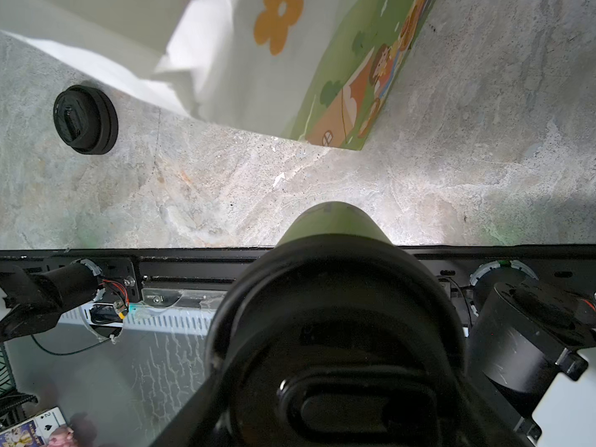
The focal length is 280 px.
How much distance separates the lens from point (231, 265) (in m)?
0.419

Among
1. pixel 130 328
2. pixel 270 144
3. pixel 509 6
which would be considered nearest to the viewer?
pixel 509 6

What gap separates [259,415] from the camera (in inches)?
3.01

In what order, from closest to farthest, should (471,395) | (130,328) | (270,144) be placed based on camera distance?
(471,395) → (270,144) → (130,328)

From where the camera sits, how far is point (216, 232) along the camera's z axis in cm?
41.8

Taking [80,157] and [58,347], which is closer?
[80,157]

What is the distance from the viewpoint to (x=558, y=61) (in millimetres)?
230

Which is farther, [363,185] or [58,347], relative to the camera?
[58,347]

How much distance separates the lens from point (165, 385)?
516 mm

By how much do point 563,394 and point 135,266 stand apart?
52.2 cm

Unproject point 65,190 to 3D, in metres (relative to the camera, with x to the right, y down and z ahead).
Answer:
(-0.372, -0.051, 0.516)

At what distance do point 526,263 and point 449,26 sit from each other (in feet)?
0.791

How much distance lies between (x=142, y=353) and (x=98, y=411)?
0.619ft

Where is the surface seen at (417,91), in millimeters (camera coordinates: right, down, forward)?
(128, -132, 282)

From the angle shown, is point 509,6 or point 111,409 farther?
point 111,409

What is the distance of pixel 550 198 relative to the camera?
0.253 metres

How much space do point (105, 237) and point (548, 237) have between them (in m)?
0.613

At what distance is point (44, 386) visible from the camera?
0.648 meters

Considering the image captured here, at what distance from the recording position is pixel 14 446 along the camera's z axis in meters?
0.639

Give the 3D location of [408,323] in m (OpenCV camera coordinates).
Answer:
(0.028, 0.024, 0.069)

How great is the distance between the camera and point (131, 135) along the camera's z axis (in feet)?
1.450

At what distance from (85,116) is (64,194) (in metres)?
0.162

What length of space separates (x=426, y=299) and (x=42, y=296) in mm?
517
